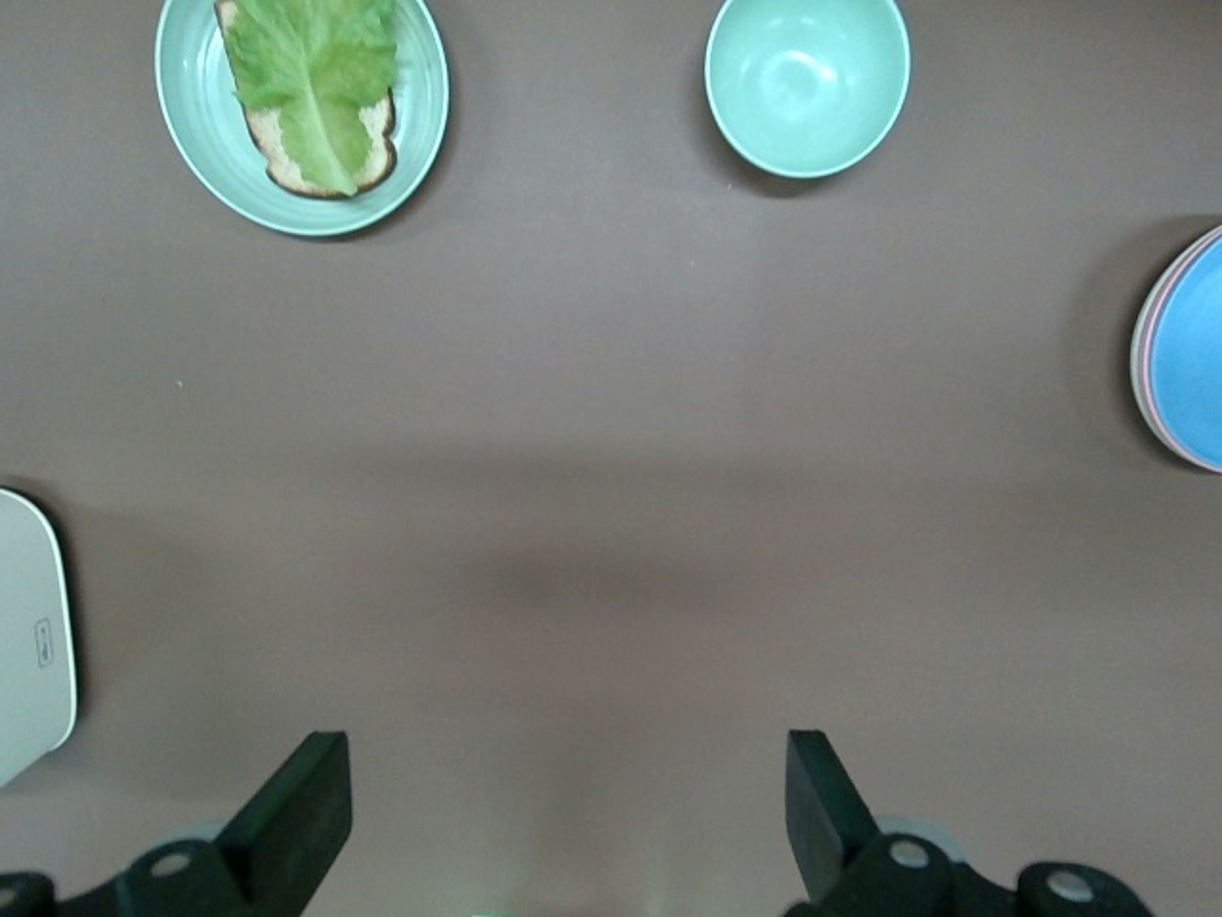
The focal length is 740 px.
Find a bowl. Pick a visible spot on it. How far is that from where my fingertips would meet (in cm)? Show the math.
Where the fingertips would meet: at (570, 746), depth ≈ 16.4 cm
Bowl: at (804, 75), depth ≈ 51.9 cm
Ahead = object depth − fingertip depth = 51.9 − 16.4 = 35.5 cm
Right of the fingertips ≈ 14.3 cm
Down from the fingertips ≈ -33.9 cm
Distance = √(ahead² + right² + down²) = √(35.5² + 14.3² + (-33.9)²) = 51.1 cm
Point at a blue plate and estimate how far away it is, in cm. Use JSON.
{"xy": [205, 123], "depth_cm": 51.9}
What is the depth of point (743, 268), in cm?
55.6
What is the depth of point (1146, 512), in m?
0.599
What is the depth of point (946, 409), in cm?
58.0
